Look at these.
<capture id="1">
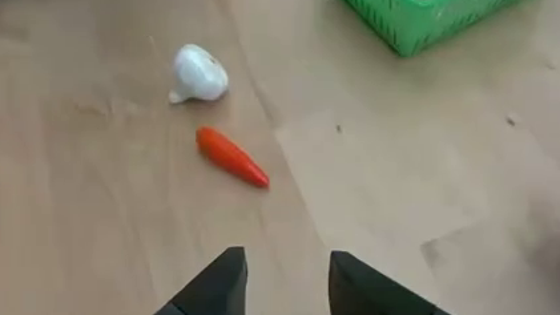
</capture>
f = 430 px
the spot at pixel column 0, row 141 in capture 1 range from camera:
10.8 inches
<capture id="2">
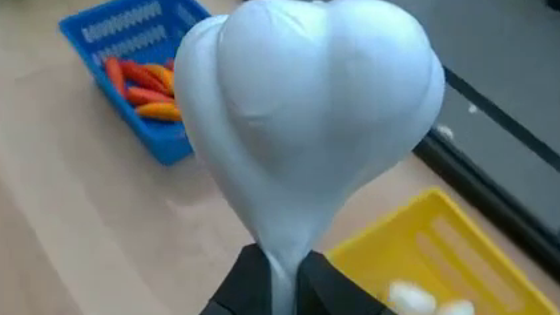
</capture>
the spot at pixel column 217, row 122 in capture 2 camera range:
3.8 inches
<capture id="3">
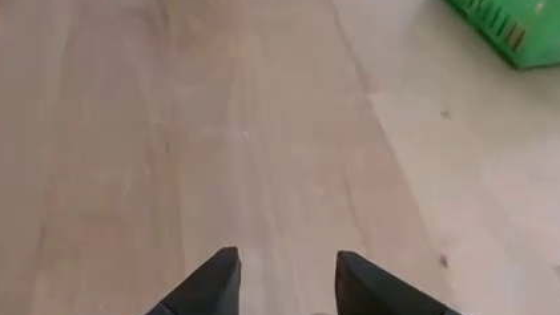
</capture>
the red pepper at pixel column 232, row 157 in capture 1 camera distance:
9.9 inches
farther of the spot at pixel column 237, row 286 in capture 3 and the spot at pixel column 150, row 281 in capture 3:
the spot at pixel column 150, row 281 in capture 3
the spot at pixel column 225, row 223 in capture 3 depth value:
6.1 inches
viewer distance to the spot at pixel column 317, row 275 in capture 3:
5.8 inches
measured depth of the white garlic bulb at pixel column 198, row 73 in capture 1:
10.3 inches
